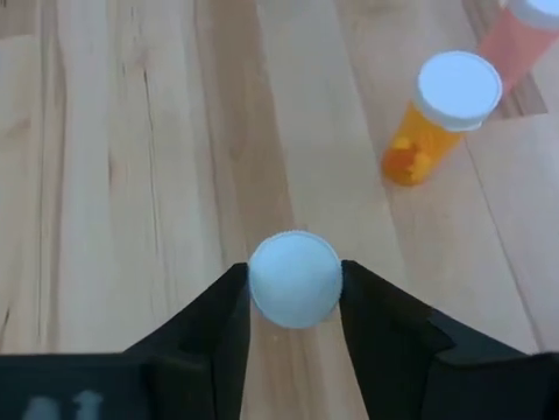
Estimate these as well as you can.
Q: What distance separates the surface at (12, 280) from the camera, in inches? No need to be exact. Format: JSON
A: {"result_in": 7}
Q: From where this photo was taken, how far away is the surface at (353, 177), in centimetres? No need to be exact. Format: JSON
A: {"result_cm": 18}
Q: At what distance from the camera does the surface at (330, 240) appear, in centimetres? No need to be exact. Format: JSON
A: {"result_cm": 17}
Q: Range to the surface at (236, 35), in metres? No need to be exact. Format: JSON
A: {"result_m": 0.21}
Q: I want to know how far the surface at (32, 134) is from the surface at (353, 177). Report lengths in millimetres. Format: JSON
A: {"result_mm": 169}
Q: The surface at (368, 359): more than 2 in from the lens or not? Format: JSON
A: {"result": true}
